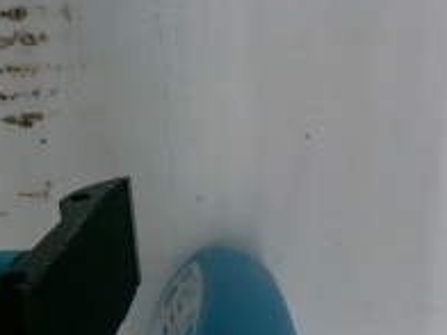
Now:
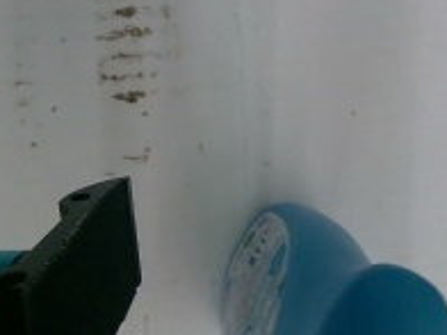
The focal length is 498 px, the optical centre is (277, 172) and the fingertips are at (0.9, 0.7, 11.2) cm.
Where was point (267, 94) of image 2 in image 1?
[198, 115]
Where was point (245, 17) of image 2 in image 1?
[168, 18]
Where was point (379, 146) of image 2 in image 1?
[338, 176]
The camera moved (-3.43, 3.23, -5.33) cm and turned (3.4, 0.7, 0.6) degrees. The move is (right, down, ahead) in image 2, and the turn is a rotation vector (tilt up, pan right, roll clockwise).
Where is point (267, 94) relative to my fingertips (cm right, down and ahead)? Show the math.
Match in image 1: (198, 115)
Lens distortion: small
With the camera's turn undone = (198, 115) rotated by (-3.4, -0.7, -0.6) degrees = (192, 146)
Shift in x = 192 - 267 = -75 px
Pixels from centre = 192 - 277 = -85 px
Depth = (focal length * move right - pixels from centre * move ahead) / shift = (498 * (-3.43) - (-85) * (-5.33)) / (-75) = (-1708.14 - 453.05) / (-75) = -2161.19 / (-75) = 28.8 cm
Right of the camera = (x - centre x) * depth / focal length = (267 - 277) * 28.8 / 498 = -0.6 cm
Down from the camera = (y - centre y) * depth / focal length = (94 - 172) * 28.8 / 498 = -4.5 cm
From the fingertips = (right, down, depth) - fingertips = (-0.6, -4.5, 28.8) - (0.9, 0.7, 11.2) = (-1.5, -5.2, 17.6) cm
Would closing now pinch that exact spot? no
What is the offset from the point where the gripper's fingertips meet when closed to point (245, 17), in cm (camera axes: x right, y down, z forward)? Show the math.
Match in image 1: (168, 18)
Lens distortion: small
With the camera's turn undone = (168, 18) rotated by (-3.4, -0.7, -0.6) degrees = (162, 51)
Shift in x = 162 - 245 = -83 px
Pixels from centre = 162 - 277 = -115 px
Depth = (focal length * move right - pixels from centre * move ahead) / shift = (498 * (-3.43) - (-115) * (-5.33)) / (-83) = (-1708.14 - 612.95) / (-83) = -2321.09 / (-83) = 28.0 cm
Right of the camera = (x - centre x) * depth / focal length = (245 - 277) * 28.0 / 498 = -1.8 cm
Down from the camera = (y - centre y) * depth / focal length = (17 - 172) * 28.0 / 498 = -8.7 cm
From the fingertips = (right, down, depth) - fingertips = (-1.8, -8.7, 28.0) - (0.9, 0.7, 11.2) = (-2.7, -9.4, 16.8) cm
Would closing now pinch that exact spot? no
